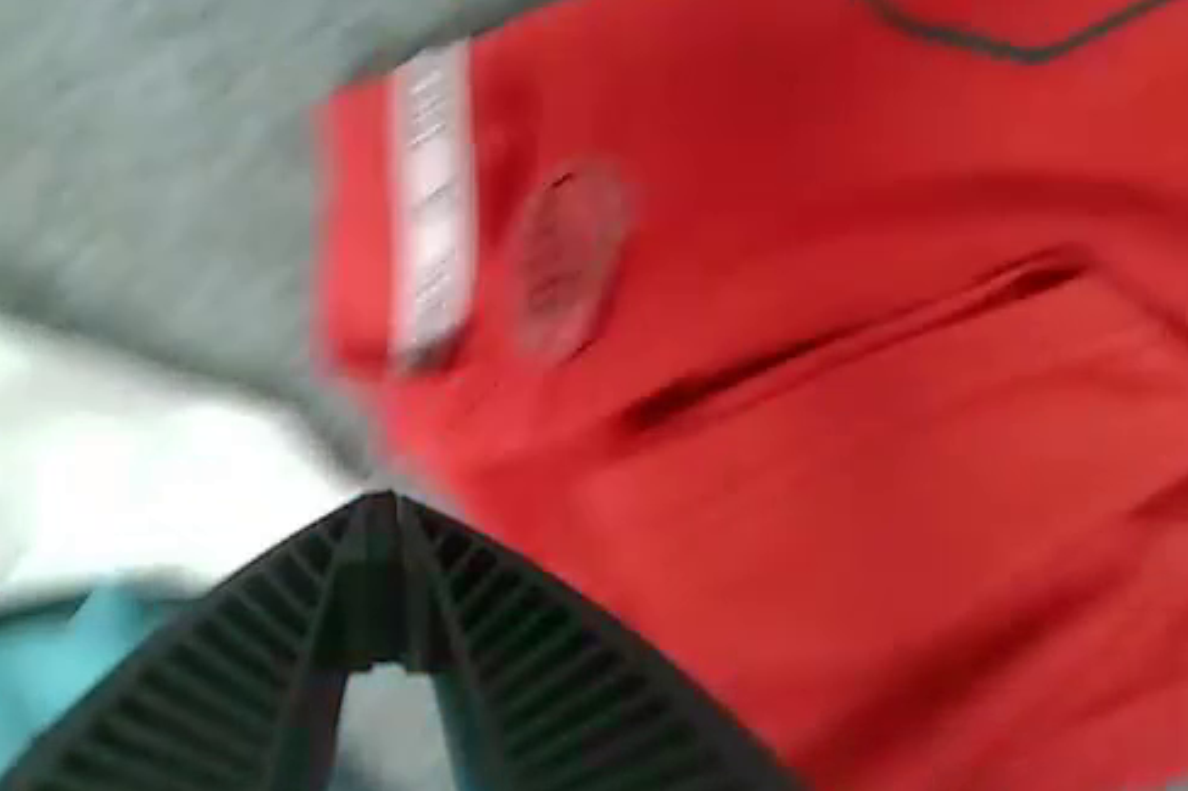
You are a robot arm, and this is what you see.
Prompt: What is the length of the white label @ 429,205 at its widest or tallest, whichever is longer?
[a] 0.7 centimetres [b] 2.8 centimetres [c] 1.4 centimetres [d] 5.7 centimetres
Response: d

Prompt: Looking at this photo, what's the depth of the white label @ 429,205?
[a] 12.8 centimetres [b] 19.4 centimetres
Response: b

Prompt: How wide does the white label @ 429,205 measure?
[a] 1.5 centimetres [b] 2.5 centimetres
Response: a

